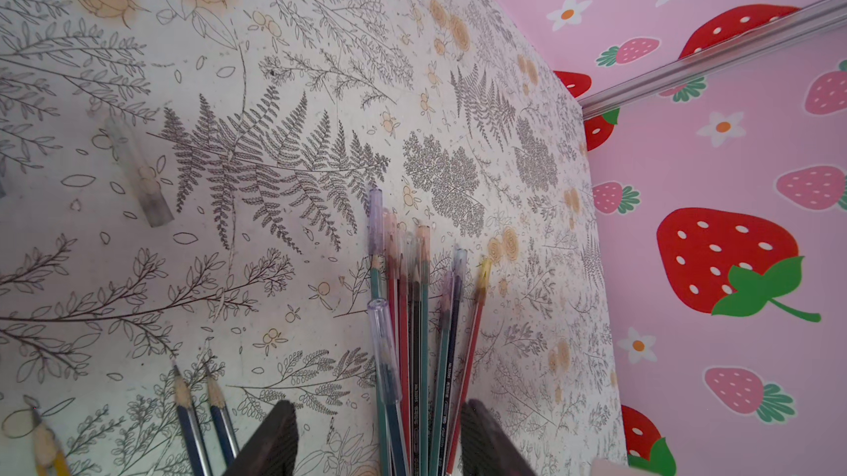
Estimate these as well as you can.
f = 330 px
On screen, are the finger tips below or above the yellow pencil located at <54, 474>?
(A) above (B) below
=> (A) above
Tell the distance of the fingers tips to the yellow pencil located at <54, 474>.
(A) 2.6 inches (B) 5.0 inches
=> (B) 5.0 inches
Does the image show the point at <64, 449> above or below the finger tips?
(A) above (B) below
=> (B) below
